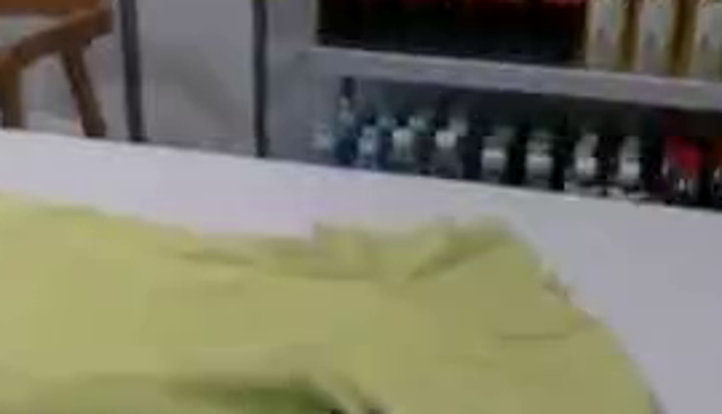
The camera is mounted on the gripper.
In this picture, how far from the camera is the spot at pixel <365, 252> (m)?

Approximately 0.572 meters

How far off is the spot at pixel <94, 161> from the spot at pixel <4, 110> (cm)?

Approximately 91.1 centimeters

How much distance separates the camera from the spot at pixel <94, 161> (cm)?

Approximately 73.9 centimeters

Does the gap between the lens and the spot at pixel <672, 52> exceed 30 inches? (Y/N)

Y

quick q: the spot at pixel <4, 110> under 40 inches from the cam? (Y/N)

N

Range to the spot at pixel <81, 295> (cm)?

Approximately 51.6 centimeters

